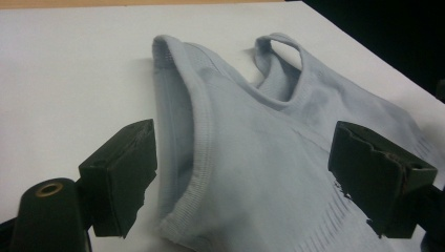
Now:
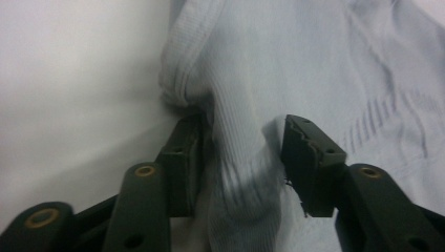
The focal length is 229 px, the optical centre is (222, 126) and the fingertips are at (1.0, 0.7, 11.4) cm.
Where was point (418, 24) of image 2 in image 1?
[364, 103]
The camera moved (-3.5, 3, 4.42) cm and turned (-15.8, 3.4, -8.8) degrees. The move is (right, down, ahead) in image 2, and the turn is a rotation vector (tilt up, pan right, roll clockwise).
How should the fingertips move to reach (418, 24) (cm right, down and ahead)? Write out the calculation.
Same point in image 1: (364, 103)
Lens distortion: small
Corrected for the turn = (364, 103) rotated by (15.8, -3.4, 8.8) degrees = (360, 60)
Parallax in x = 360 - 418 = -58 px
Pixels from centre = 360 - 222 = 138 px
Depth = (focal length * move right - pixels from centre * move ahead) / parallax = (229 * (-3.5) - 138 * 4.42) / (-58) = (-801.5 - 609.96) / (-58) = -1411.46 / (-58) = 24.3 cm
Right of the camera: about 21.0 cm
Down from the camera: about -10.9 cm
From the fingertips = (right, down, depth) - fingertips = (21.0, -10.9, 24.3) - (1.0, 0.7, 11.4) = (20.0, -11.6, 12.9) cm
Between the fingers? no
